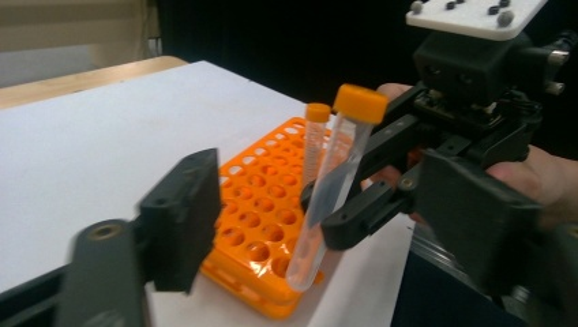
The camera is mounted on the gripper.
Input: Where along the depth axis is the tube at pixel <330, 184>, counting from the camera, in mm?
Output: 137 mm
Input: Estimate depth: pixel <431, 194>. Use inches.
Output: 3.7 in
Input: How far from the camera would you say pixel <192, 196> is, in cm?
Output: 7.2 cm
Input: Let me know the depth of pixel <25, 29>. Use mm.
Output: 1258 mm
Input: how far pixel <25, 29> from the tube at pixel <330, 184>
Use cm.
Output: 170.4 cm
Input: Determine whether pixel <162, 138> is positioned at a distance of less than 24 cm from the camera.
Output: no
